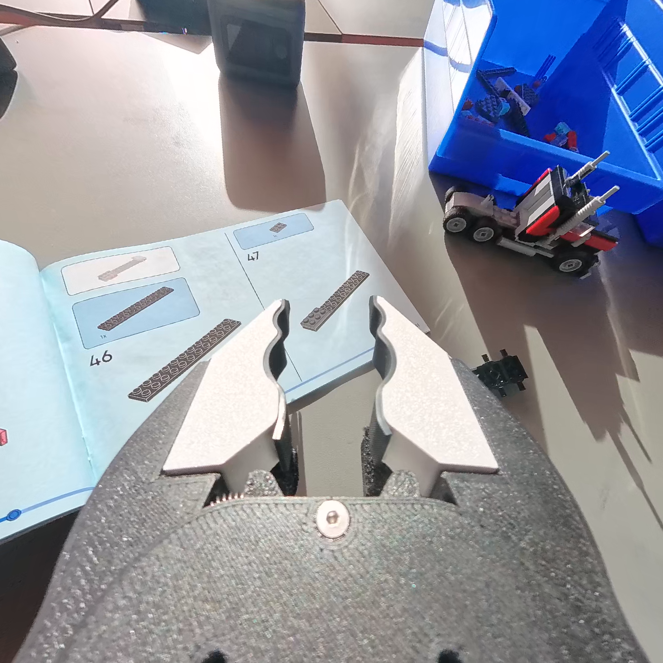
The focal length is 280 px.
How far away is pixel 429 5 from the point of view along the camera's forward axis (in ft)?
1.406

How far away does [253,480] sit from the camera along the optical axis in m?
0.060

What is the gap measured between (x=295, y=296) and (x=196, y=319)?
60mm

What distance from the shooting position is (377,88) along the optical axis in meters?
0.303

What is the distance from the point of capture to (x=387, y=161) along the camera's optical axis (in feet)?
0.841

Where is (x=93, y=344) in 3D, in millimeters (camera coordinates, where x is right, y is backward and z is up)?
(-121, -141, -7)

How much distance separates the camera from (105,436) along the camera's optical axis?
0.128 m

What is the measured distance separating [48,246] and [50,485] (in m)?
0.135

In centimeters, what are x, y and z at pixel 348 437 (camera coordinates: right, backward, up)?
(0.9, -15.3, -5.8)

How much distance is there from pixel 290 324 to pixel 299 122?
0.202 metres

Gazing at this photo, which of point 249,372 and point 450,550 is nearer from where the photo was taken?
point 450,550

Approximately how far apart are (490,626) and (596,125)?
1.521ft

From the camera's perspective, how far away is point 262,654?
3.7 centimetres

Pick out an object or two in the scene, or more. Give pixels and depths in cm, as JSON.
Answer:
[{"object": "blue bin", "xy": [559, 107], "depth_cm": 35.8}, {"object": "open instruction booklet", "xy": [172, 308], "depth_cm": 15.9}, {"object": "built lego truck", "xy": [531, 229], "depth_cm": 20.9}, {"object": "dark box", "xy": [256, 39], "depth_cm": 23.2}]

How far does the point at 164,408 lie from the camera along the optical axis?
0.076m

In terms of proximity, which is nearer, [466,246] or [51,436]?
[51,436]

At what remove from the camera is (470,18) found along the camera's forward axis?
0.681ft
